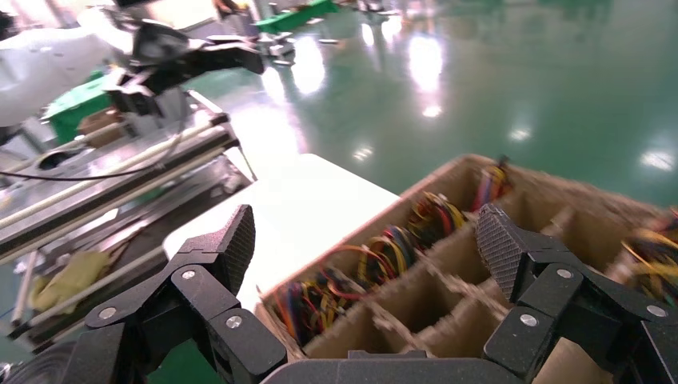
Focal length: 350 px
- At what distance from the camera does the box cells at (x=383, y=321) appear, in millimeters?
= 382
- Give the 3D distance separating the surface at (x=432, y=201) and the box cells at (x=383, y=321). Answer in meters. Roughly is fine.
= 0.18
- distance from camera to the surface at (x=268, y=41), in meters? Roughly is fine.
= 5.94
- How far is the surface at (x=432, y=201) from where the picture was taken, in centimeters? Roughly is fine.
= 47
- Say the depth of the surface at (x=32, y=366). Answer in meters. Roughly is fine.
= 1.09
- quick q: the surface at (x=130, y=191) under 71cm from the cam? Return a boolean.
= false
